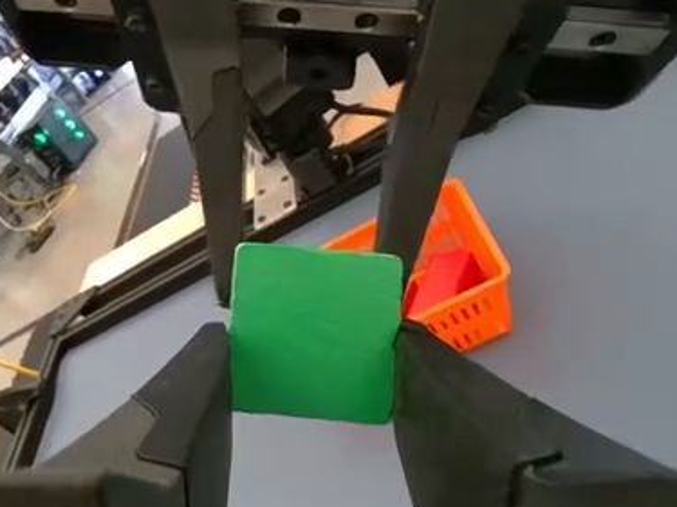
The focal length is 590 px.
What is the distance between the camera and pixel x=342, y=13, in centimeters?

I'd say 15.2 centimeters.

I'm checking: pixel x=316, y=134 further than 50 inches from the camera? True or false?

false

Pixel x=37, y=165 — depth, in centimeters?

The camera is 418.4 centimeters from pixel x=37, y=165.

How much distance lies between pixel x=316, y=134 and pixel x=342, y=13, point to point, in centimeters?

I get 43.2 centimeters.

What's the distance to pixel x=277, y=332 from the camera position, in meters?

Pixel x=277, y=332 sits about 0.110 meters away.

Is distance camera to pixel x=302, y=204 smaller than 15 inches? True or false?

false

